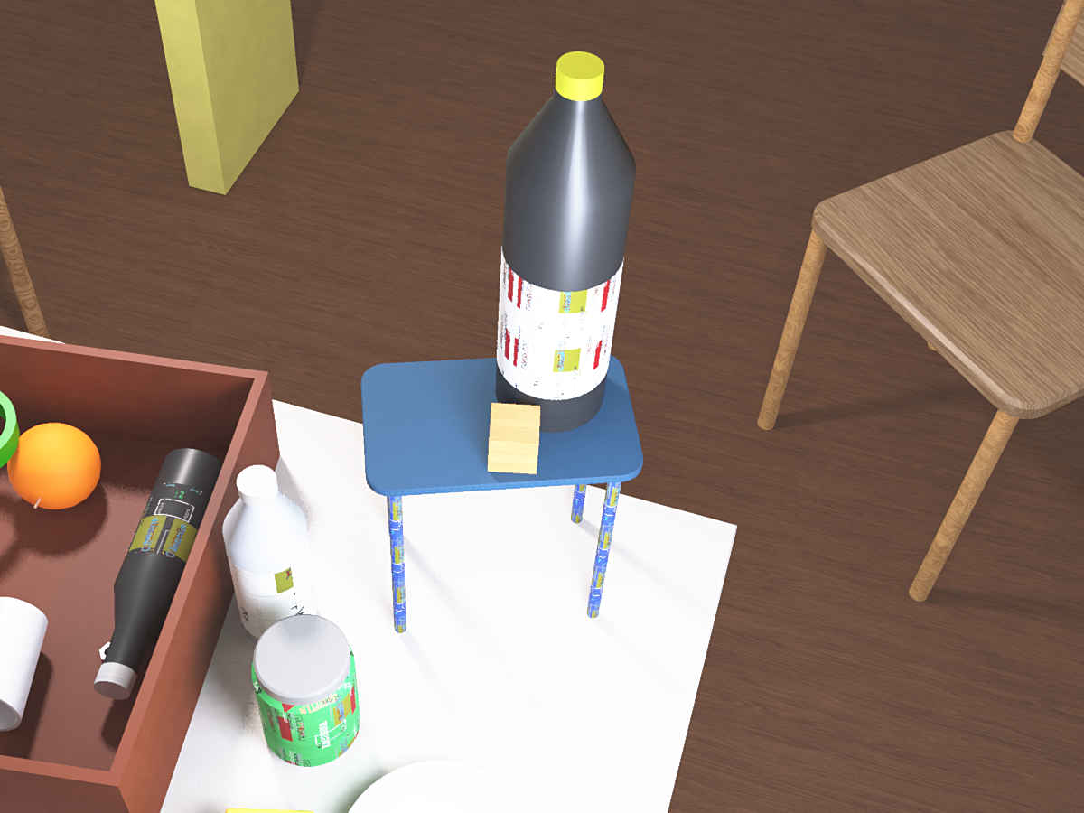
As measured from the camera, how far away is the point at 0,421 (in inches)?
50.81

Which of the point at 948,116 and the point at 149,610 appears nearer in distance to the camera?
the point at 149,610

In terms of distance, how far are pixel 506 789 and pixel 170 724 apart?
269 millimetres

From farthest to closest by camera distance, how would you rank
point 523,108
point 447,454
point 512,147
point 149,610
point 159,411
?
1. point 523,108
2. point 159,411
3. point 149,610
4. point 447,454
5. point 512,147

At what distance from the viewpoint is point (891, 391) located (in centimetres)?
227.4

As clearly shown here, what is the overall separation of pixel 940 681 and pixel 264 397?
116.5cm

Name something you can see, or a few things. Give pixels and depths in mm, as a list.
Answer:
- bottle [267,554]: 1042 mm
- cube [514,438]: 988 mm

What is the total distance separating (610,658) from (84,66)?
207.6 cm

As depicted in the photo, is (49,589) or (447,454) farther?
(49,589)

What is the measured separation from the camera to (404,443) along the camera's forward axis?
1027 mm

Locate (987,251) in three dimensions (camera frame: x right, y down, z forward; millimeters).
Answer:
(615, -214, 1829)

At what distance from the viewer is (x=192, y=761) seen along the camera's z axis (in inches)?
42.47

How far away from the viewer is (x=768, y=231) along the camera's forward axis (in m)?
2.52

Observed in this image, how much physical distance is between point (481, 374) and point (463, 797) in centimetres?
33.8

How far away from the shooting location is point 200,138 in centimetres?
240.5

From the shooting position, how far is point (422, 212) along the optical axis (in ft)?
8.20

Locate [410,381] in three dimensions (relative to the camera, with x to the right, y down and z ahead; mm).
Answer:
(-106, -20, 1068)

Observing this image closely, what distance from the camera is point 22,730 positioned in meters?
1.08
